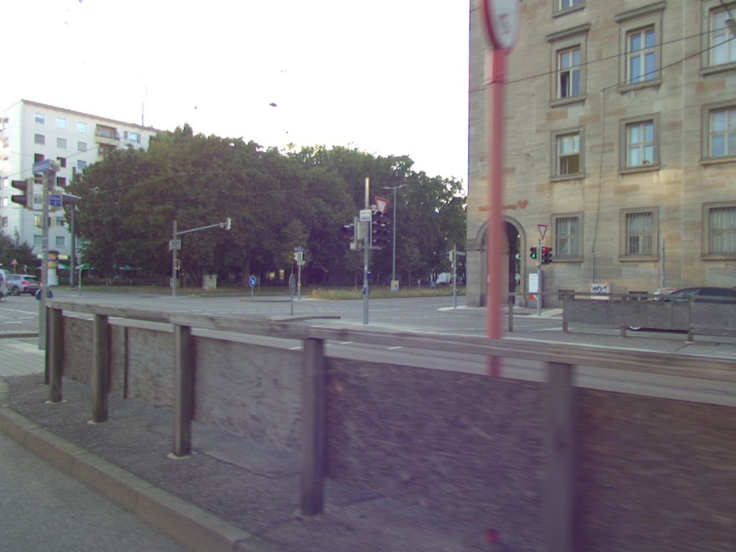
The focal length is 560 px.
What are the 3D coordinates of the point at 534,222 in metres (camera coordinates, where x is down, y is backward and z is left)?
(-2.75, -29.75, -8.77)

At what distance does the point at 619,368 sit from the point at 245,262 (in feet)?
181

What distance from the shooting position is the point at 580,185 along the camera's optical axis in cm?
2816

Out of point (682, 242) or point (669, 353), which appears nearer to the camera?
point (669, 353)

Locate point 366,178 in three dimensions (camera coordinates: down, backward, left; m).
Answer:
(-12.81, -74.87, 0.35)

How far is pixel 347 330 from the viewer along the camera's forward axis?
1573 centimetres

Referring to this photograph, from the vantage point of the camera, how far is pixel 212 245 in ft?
171

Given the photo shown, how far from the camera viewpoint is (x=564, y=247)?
28964 millimetres

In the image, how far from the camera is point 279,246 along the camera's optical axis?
57644 millimetres

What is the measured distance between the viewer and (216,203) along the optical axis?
53.0 metres

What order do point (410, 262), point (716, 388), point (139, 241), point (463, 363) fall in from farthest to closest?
point (410, 262) > point (139, 241) > point (463, 363) > point (716, 388)

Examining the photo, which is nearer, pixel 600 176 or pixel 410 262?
pixel 600 176

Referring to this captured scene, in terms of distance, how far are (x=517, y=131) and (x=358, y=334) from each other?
1264cm

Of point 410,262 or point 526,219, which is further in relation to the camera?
point 410,262

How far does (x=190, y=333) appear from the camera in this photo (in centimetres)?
1477

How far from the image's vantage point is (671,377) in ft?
29.3

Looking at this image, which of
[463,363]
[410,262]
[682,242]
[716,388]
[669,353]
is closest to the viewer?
[716,388]

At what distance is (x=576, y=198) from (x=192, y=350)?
22.7 meters

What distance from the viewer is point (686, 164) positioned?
2520 centimetres

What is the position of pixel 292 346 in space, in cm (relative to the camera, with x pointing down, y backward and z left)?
(150, -1213, 167)

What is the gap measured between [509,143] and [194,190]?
2087 inches

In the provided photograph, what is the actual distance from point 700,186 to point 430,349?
62.4 ft

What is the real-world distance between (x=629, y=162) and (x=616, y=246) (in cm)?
396
